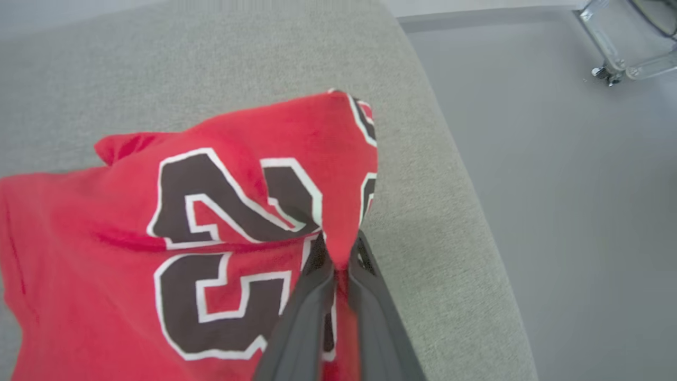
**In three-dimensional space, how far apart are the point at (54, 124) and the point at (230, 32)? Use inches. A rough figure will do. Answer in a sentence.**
The point at (54, 124) and the point at (230, 32) are 7 inches apart.

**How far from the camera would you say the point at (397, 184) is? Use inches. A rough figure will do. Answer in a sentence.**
From the lens, the point at (397, 184) is about 9 inches away.

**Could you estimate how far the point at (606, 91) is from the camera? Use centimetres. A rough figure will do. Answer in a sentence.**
The depth of the point at (606, 91) is 59 centimetres.

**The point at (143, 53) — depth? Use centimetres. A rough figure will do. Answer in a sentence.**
The distance between the lens and the point at (143, 53) is 24 centimetres.

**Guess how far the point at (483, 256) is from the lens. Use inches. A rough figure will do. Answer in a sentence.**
The depth of the point at (483, 256) is 8 inches.

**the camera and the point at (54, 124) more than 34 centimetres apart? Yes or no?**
No.

